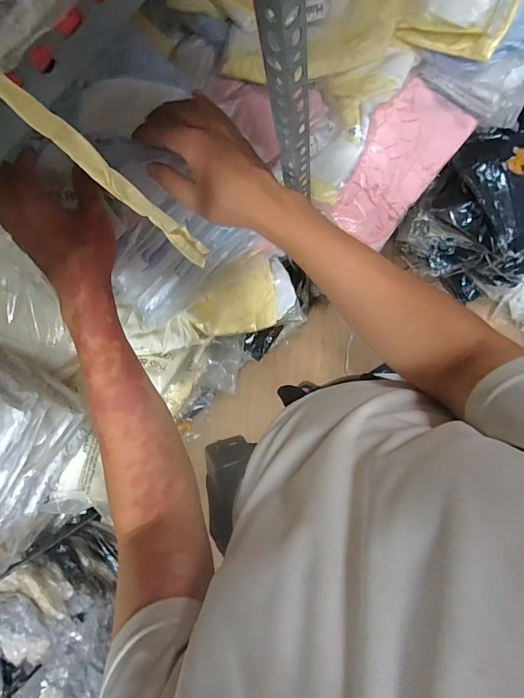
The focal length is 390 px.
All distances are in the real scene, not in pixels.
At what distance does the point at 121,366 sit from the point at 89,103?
0.305 metres

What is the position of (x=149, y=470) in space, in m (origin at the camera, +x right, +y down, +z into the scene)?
(-0.108, 0.117, 0.375)

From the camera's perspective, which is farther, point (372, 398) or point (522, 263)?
point (522, 263)

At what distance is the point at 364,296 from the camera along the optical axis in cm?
36.5

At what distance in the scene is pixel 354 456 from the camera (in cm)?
30.7

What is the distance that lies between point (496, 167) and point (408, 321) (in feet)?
2.862

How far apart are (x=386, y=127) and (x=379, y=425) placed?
1.614 feet

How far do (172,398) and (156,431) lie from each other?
0.345m

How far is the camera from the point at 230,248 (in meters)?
0.593

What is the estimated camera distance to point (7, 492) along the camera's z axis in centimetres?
54.0

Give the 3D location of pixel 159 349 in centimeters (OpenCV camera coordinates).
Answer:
(-16.7, 0.0, 63.4)

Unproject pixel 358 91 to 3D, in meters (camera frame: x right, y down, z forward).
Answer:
(0.146, -0.391, 0.592)

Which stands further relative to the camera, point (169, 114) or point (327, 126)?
point (327, 126)

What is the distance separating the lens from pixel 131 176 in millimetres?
439

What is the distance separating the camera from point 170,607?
285 millimetres

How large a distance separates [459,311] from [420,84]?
511 millimetres

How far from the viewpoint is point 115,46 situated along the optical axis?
44.3 centimetres

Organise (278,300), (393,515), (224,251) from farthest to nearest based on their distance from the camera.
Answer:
(278,300) → (224,251) → (393,515)

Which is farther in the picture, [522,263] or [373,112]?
[522,263]

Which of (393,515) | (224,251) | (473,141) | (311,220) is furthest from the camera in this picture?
(473,141)

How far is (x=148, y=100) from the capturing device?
452 millimetres

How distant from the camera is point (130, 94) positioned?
446 millimetres

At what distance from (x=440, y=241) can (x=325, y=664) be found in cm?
114.1
